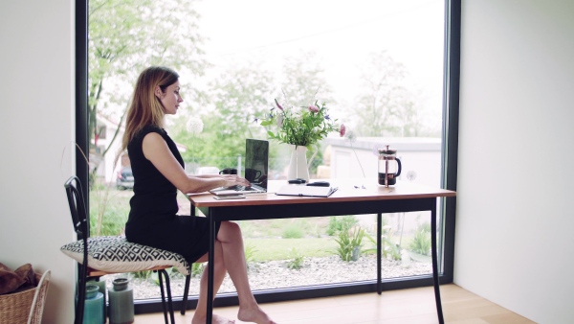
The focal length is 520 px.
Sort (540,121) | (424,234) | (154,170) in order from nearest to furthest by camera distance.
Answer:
(154,170) < (540,121) < (424,234)

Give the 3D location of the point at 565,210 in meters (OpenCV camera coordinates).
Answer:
(1.47, 0.25, 2.72)

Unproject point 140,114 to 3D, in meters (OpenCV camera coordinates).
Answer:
(-0.68, -0.22, 2.41)

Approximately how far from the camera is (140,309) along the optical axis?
9.66 ft

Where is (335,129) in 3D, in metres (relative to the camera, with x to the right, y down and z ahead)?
(0.28, -0.19, 3.05)

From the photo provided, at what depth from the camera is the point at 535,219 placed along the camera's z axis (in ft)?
9.57

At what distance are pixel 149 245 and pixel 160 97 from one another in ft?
2.27

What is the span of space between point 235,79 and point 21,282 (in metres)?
1.57

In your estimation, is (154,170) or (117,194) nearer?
(154,170)

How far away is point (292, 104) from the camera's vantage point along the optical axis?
3.23m

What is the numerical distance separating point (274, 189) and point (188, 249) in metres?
0.57

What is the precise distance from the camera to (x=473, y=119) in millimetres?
3395

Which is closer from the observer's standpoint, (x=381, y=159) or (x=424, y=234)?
(x=381, y=159)

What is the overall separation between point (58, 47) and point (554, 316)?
9.75ft

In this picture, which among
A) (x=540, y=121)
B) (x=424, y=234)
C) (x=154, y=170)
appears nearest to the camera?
(x=154, y=170)

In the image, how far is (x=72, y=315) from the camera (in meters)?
2.72

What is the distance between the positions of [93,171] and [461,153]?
2.34 metres

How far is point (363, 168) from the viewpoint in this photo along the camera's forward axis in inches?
133

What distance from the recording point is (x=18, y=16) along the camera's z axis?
102 inches

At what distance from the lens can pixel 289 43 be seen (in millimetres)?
3186

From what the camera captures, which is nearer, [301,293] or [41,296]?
[41,296]

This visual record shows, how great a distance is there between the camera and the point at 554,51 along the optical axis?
276 cm

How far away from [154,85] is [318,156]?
1214mm
